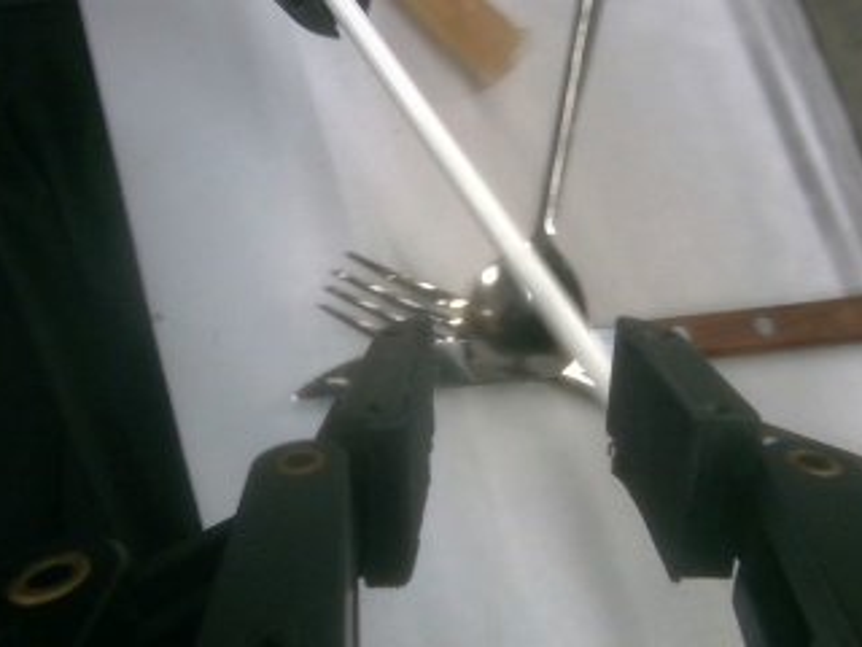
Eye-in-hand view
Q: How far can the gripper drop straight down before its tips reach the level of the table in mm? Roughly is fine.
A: The tips are 74 mm up.
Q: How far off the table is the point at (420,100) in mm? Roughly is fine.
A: Its height is 0 mm.
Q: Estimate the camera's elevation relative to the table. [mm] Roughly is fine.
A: It's 185 mm up.
